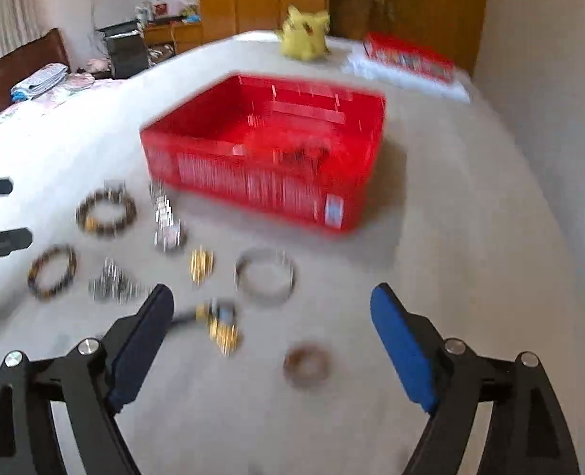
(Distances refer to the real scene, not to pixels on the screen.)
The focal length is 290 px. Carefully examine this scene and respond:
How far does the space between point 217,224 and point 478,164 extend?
40.8cm

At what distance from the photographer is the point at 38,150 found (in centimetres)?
37.7

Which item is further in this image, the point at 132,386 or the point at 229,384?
the point at 229,384

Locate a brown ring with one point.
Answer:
(307, 365)

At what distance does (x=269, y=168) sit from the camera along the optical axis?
239 millimetres

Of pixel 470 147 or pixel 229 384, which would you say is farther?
pixel 470 147

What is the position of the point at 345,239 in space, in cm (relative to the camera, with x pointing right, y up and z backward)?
(5.0, -0.2, -27.4)

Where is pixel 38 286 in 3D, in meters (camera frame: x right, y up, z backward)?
(-0.249, -0.056, -0.205)

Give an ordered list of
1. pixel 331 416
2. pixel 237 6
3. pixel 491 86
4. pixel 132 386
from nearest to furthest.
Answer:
pixel 132 386, pixel 331 416, pixel 491 86, pixel 237 6

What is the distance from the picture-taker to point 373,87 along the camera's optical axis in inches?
23.28

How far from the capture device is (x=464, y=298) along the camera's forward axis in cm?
23.1

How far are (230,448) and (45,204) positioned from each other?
1.193 ft

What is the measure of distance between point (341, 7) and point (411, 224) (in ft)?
7.790

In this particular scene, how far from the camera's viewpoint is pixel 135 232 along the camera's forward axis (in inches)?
10.38

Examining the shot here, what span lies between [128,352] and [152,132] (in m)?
0.302

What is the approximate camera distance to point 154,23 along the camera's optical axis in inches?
84.24

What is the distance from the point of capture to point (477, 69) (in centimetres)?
191.5

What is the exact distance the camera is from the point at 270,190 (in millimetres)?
255
